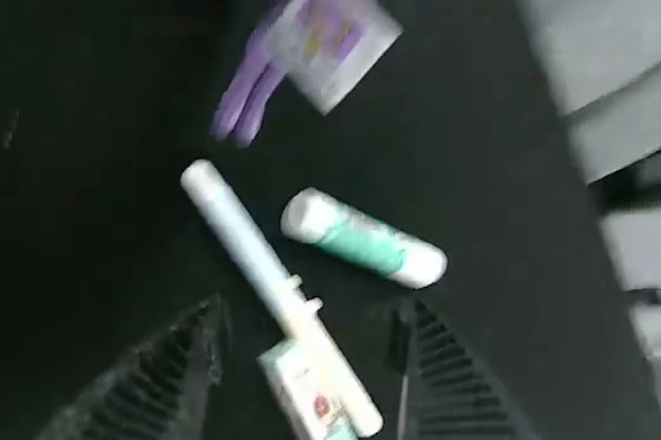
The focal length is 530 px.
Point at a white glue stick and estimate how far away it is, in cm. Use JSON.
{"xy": [315, 218], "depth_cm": 23.5}
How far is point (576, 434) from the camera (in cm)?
32.8
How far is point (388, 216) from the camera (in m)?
0.279
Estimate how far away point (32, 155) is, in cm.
19.4
